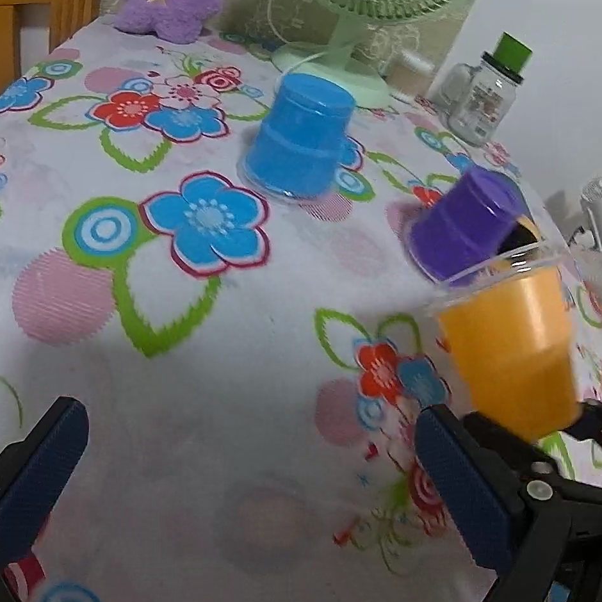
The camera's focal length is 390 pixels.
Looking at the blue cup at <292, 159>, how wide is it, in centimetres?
6 cm, roughly.
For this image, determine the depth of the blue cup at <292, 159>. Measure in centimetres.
About 26 cm from the camera.
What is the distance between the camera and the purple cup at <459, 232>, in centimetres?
About 25 cm from the camera.
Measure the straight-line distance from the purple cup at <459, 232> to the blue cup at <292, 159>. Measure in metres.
~0.13 m
